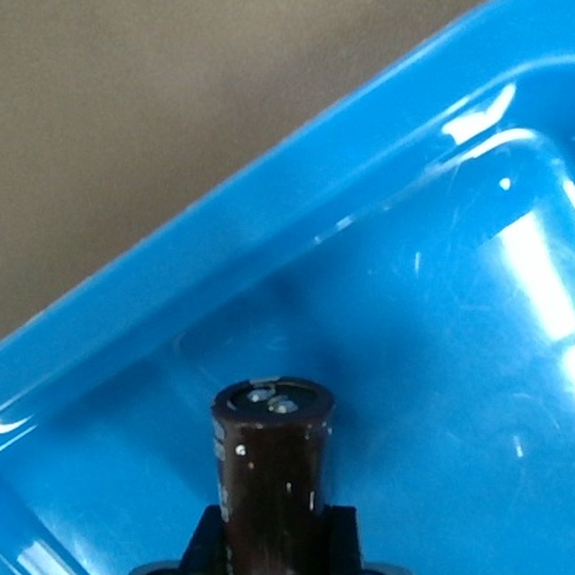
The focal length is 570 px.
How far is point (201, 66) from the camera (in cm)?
13.5
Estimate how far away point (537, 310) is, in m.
0.15
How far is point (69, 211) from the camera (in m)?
0.15
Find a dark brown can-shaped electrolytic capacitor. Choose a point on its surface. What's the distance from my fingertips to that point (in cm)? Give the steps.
Where the fingertips would meet: pixel (279, 560), depth ≈ 16.4 cm
Dark brown can-shaped electrolytic capacitor: pixel (272, 423), depth ≈ 12.2 cm
Forward = object depth - fingertip depth = 12.2 - 16.4 = -4.2 cm
Right of the fingertips ≈ 0.1 cm
Down from the fingertips ≈ -4.5 cm
Distance = √(forward² + right² + down²) = √((-4.2)² + 0.1² + (-4.5)²) = 6.2 cm
